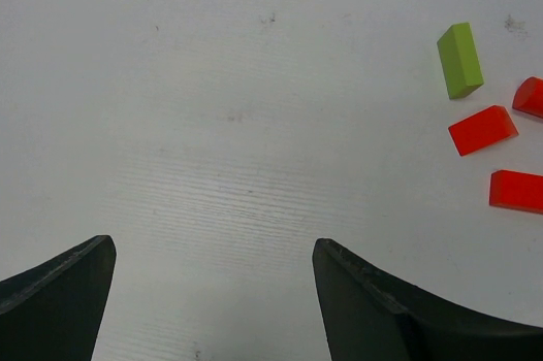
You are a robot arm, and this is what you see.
In which horizontal direction must the red cylinder be translated to be centred in the frame? Return JSON. -> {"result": "left"}
Which way should the gripper move sideways to line up with the red block @ (x=487, y=127), left or right? Return JSON. -> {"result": "right"}
